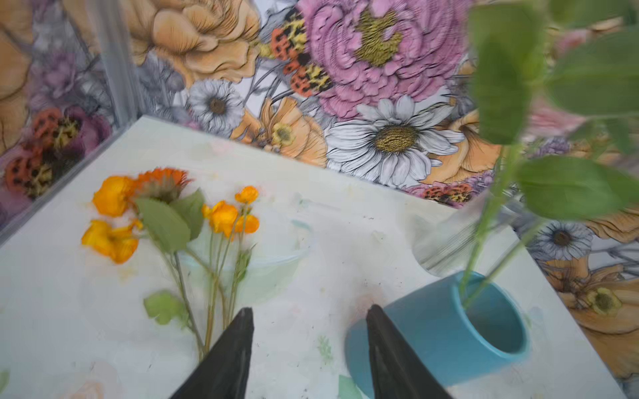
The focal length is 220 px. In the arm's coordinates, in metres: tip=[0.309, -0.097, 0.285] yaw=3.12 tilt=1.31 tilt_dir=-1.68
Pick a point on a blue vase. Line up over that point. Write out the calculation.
Blue vase: at (464, 344)
Where the gripper would land: below the image
Error right in the image ≈ 0.155 m
Error up in the image ≈ 0.019 m
Image right, in the arm's axes = (cos(yaw), sin(yaw)) = (cos(3.12), sin(3.12)) = (-1.000, 0.022)
Image up, in the arm's axes = (-sin(yaw), cos(yaw)) = (-0.022, -1.000)
Move = error right · image right + error up · image up = 0.155 · (-1.000, 0.022) + 0.019 · (-0.022, -1.000) = (-0.155, -0.016) m
Target = tip + move = (0.309, -0.097) + (-0.155, -0.016) = (0.154, -0.113) m
Length of the move = √((-0.155)² + (-0.016)²) = 0.156 m
Lined up before moving (within 0.02 m)? 0.156 ≥ 0.02, so no
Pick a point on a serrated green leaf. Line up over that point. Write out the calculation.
Serrated green leaf: at (167, 227)
Where the gripper would land: below the image
Error right in the image ≈ -0.146 m
Error up in the image ≈ 0.169 m
Image right, in the arm's axes = (cos(yaw), sin(yaw)) = (cos(3.12), sin(3.12)) = (-1.000, 0.022)
Image up, in the arm's axes = (-sin(yaw), cos(yaw)) = (-0.022, -1.000)
Move = error right · image right + error up · image up = -0.146 · (-1.000, 0.022) + 0.169 · (-0.022, -1.000) = (0.142, -0.172) m
Target = tip + move = (0.309, -0.097) + (0.142, -0.172) = (0.451, -0.269) m
Length of the move = √(0.142² + (-0.172)²) = 0.223 m
Lined up before moving (within 0.02 m)? 0.223 ≥ 0.02, so no
